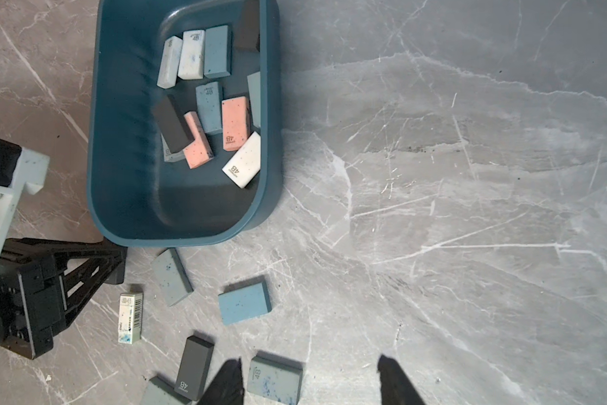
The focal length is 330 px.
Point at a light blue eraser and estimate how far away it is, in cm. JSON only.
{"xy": [244, 303], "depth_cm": 28.6}
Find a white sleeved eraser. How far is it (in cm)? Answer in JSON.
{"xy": [172, 45], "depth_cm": 32.6}
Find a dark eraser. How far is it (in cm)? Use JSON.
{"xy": [199, 348], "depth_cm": 29.2}
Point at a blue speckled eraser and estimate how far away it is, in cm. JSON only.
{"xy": [273, 379], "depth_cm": 27.1}
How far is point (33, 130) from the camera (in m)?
0.39
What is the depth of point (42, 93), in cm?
39.8
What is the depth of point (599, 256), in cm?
22.9
